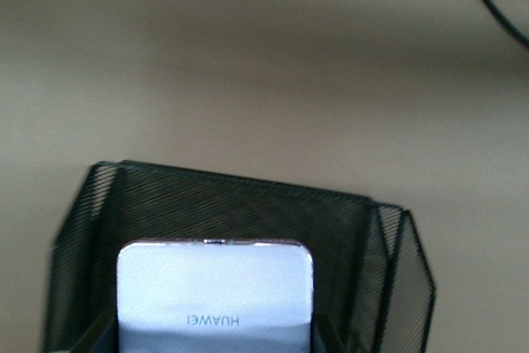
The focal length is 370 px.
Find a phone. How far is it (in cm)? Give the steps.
Pixel: (214, 314)
Opposite edges: (119, 329), (309, 329)
Size in the image = 309 - 119 = 190 px
Actual size ≈ 7.3 cm
Distance from the camera = focal length × actual size / size in the image = 370 × 7.3 / 190 = 14.2 cm
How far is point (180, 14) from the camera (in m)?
0.336
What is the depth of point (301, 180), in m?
0.359
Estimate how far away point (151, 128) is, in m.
0.343
